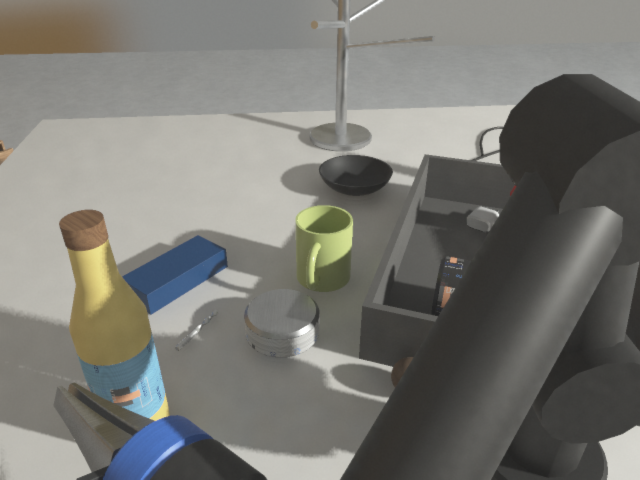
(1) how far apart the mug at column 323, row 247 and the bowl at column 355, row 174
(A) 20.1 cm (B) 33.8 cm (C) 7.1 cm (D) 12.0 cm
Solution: B
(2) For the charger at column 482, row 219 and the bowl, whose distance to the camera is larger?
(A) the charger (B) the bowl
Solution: B
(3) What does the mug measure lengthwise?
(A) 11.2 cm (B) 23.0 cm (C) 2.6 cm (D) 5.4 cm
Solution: A
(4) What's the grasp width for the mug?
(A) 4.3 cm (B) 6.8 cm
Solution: B
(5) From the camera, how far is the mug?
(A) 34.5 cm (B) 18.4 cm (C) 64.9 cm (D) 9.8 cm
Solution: C
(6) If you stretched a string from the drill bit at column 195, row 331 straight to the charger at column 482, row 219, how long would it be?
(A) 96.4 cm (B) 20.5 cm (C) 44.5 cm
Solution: C
